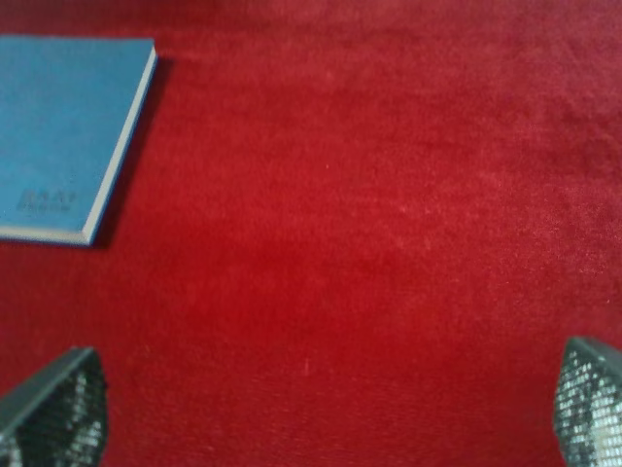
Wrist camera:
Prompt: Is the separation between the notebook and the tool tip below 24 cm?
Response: No.

